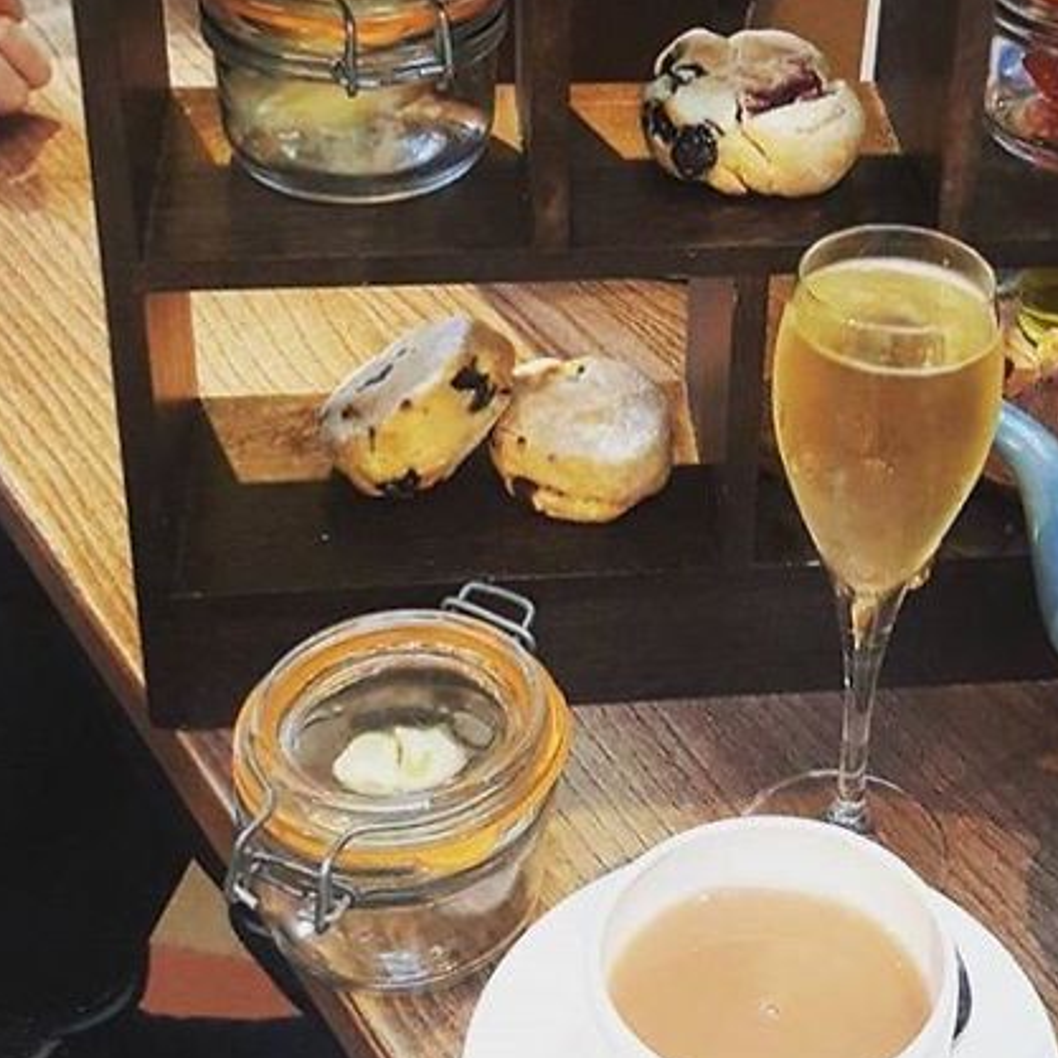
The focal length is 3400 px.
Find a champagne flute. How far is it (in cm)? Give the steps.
Location: (884, 470)
Opposite edges: (858, 830), (899, 227)
Size in the image = √((899 − 858)² + (830 − 227)²) = 604 px
Real size ≈ 17.0 cm
Distance from the camera = focal length × real size / size in the image = 3400 × 17.0 / 604 = 95.7 cm
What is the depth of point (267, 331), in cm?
124.6
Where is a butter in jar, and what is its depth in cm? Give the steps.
Location: (399, 792)
Opposite edges: (328, 980), (480, 584)
Size in the image = √((480 − 328)² + (980 − 584)²) = 424 px
Real size ≈ 12.1 cm
Distance from the camera = focal length × real size / size in the image = 3400 × 12.1 / 424 = 97.0 cm
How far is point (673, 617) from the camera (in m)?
1.088
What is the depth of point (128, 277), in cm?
100.9
